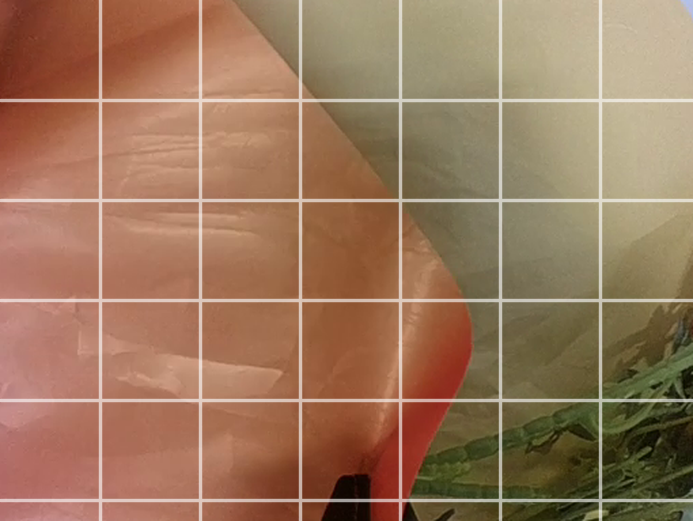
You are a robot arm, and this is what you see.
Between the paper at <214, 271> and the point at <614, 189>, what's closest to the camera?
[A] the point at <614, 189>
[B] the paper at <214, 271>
B
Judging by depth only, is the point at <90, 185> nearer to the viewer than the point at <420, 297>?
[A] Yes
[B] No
A
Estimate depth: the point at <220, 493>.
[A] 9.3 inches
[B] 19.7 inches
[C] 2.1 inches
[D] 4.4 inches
D
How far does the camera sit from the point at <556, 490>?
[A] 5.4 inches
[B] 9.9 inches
A
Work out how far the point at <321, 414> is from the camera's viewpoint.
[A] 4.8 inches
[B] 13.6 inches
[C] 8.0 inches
A
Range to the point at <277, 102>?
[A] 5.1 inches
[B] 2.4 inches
A
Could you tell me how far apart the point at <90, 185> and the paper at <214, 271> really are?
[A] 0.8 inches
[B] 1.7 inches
B
